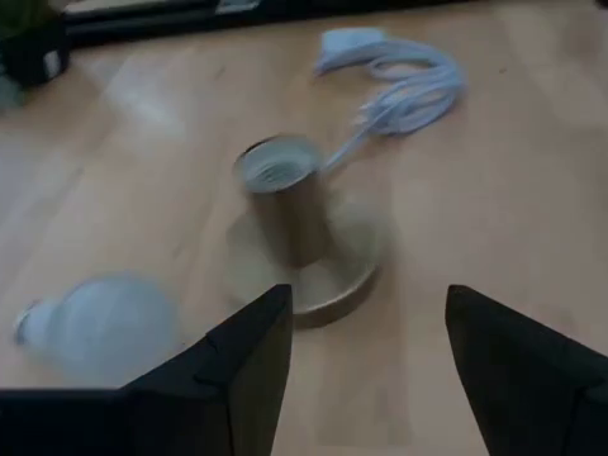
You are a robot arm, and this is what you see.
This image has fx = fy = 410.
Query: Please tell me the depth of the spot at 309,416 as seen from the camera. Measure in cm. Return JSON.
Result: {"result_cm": 19.2}
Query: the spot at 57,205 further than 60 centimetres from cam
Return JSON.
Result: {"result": false}
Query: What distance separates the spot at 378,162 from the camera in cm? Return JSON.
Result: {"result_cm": 30.4}
